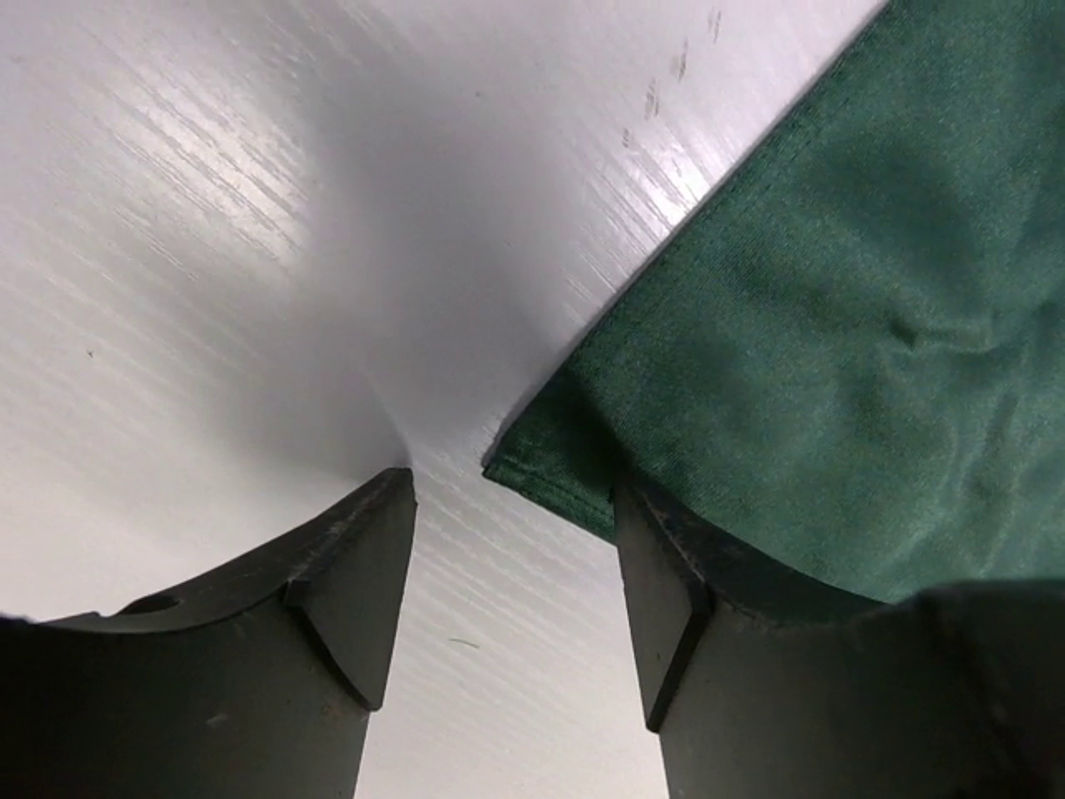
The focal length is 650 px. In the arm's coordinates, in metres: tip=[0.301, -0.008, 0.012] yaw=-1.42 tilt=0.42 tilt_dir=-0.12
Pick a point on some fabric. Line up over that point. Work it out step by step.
Fabric: at (829, 367)
Where the gripper would land: (511, 477)
Error right in the image ≈ 0.072 m
Error up in the image ≈ 0.023 m
Image right, in the arm's axes = (cos(yaw), sin(yaw)) = (cos(-1.42), sin(-1.42)) = (0.150, -0.989)
Image up, in the arm's axes = (-sin(yaw), cos(yaw)) = (0.989, 0.150)
Move = error right × image right + error up × image up = 0.072 × (0.150, -0.989) + 0.023 × (0.989, 0.150) = (0.034, -0.068) m
Target = tip + move = (0.301, -0.008) + (0.034, -0.068) = (0.335, -0.076) m
Distance to move = √(0.034² + (-0.068)²) = 0.076 m
Lined up already (within 0.02 m)? 0.076 ≥ 0.02, so no
